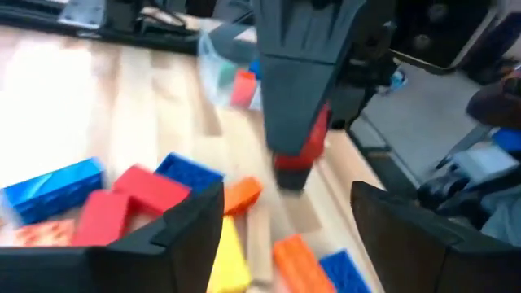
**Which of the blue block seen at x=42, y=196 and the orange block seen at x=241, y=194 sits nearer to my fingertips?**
orange block

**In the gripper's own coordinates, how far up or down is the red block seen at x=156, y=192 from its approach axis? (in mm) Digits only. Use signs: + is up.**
-61

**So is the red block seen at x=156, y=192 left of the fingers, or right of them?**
left

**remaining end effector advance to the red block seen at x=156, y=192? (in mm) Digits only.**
110

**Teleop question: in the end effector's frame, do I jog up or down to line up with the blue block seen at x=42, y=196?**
down

